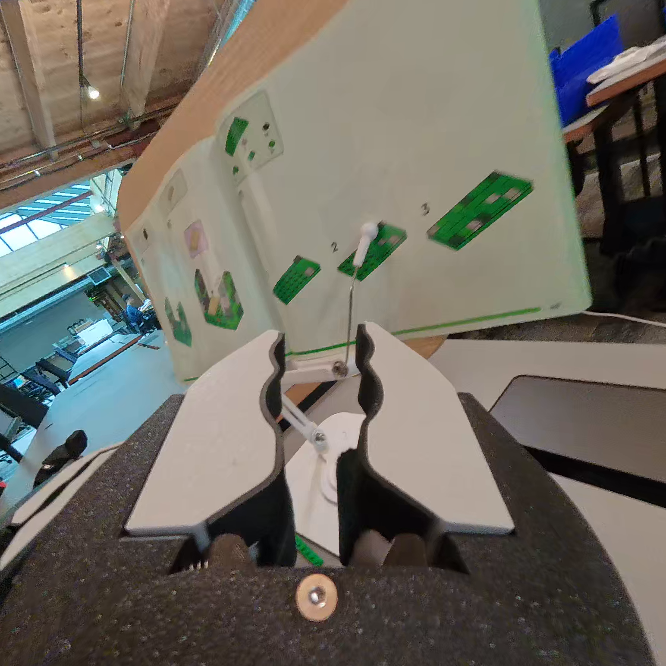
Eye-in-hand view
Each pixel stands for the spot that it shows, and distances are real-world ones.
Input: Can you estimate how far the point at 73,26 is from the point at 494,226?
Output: Roughly 519.3 centimetres in a straight line.
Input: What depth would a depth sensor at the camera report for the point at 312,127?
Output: The camera is 21.2 centimetres from the point at 312,127.
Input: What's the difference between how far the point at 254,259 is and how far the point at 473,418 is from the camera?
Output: Around 18.8 centimetres, I think.
